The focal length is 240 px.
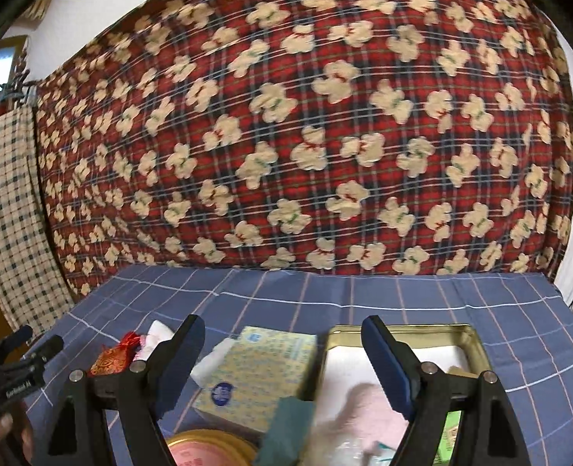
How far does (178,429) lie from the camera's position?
0.175 metres

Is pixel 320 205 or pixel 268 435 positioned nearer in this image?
pixel 268 435

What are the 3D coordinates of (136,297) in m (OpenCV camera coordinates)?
(-0.335, 0.137, 0.436)

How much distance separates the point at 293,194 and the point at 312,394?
317 millimetres

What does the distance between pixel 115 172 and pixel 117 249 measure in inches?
11.08

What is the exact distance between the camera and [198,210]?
1.510ft

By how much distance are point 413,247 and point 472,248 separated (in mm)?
142

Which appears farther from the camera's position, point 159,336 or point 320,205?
point 320,205

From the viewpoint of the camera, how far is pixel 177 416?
0.192 metres

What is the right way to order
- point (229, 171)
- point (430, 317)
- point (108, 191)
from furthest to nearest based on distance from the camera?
point (108, 191), point (229, 171), point (430, 317)

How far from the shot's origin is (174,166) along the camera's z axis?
1.391 ft

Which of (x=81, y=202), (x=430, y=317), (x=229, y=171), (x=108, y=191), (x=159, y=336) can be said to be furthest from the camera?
(x=81, y=202)

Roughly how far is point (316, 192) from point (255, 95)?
202mm

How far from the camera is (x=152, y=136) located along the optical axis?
409 millimetres

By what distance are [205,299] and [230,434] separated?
294mm

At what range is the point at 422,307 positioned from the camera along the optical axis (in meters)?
0.341

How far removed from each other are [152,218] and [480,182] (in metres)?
0.701

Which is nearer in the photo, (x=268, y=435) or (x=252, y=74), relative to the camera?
(x=268, y=435)

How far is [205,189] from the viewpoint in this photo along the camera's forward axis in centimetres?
43.6

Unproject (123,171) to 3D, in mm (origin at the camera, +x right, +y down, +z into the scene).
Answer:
(-388, -158, 457)

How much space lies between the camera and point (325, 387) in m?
0.223

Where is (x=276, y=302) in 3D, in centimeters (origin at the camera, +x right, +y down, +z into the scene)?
(-1.7, 12.0, 39.9)

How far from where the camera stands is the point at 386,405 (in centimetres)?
15.9
